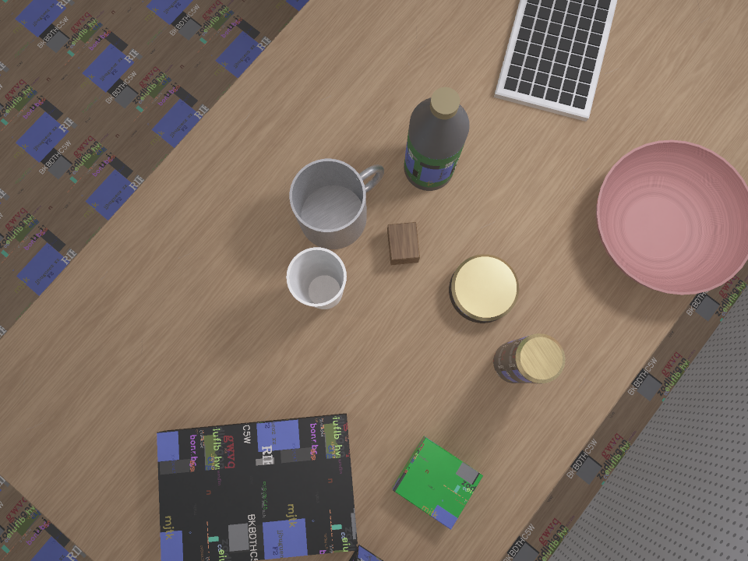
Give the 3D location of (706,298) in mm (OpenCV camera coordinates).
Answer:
(852, 47, 1570)

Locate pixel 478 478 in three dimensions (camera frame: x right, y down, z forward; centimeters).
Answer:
(12.5, 23.6, 73.2)

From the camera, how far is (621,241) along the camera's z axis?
31.57 inches

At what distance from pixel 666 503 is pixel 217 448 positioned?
0.914 metres

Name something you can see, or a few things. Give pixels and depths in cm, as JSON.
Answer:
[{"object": "box", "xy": [437, 482], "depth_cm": 73.1}, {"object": "book", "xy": [256, 490], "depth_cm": 72.9}]

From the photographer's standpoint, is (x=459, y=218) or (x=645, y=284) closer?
(x=645, y=284)

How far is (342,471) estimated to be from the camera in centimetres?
73.3

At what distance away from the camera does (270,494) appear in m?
0.729

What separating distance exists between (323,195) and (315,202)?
1.4 cm

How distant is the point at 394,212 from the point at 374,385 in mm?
229

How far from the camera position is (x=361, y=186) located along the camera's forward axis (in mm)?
727

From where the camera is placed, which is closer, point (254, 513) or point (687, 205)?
point (254, 513)

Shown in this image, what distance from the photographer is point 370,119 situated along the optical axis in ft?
2.745

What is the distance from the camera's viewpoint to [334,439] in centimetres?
73.9

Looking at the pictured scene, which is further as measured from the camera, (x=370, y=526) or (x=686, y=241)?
(x=686, y=241)

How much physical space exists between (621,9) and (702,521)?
2.784ft

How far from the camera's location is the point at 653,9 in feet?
2.831

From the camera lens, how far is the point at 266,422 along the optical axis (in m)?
0.742
